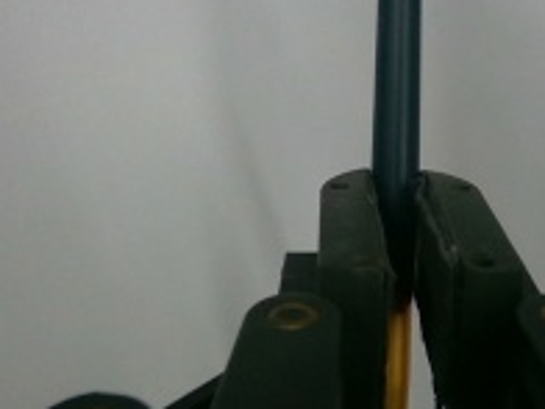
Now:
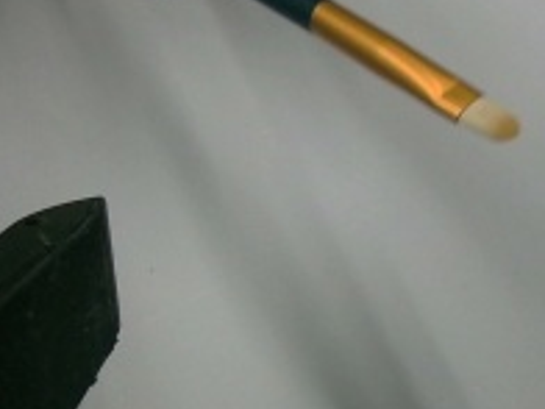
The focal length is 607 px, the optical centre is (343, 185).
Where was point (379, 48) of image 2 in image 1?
moved
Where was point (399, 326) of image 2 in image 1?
[236, 174]
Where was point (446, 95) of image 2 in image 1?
moved
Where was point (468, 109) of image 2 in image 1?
moved
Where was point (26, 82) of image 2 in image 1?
out of view
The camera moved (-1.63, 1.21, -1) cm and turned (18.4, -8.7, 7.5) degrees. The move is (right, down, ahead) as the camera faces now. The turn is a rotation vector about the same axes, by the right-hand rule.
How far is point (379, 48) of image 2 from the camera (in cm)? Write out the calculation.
In image 1: it moved, so can't triangulate
Depth ≈ 10.2 cm
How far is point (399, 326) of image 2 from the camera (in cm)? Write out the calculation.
In image 1: (236, 174)
Lens distortion: small
With the camera's turn undone = (236, 174) rotated by (-18.4, 8.7, -7.5) degrees = (339, 382)
Disparity in x = 339 - 399 = -60 px
Pixels from centre = 339 - 343 = -4 px
Depth = (focal length × move right - pixels from centre × move ahead) / disparity = (607 × (-1.63) - (-4) × (-1)) / (-60) = (-989.41 - 4) / (-60) = -993.41 / (-60) = 16.6 cm
